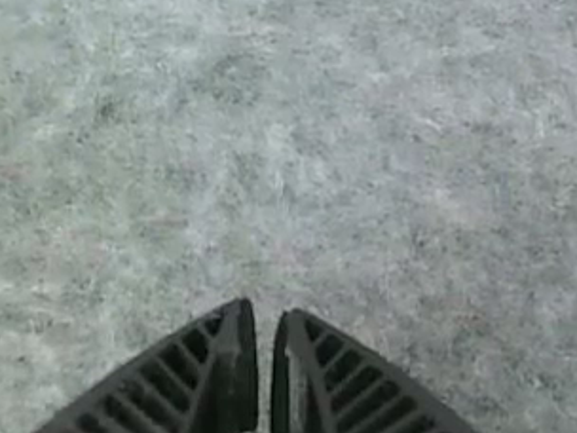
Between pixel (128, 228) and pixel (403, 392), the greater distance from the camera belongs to pixel (128, 228).
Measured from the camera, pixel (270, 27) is 20.5 centimeters away.
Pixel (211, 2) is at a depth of 20.5 centimeters.
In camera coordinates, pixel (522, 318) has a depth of 18.5 centimeters.
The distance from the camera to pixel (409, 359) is 17.9 centimeters.
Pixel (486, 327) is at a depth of 18.4 centimeters.
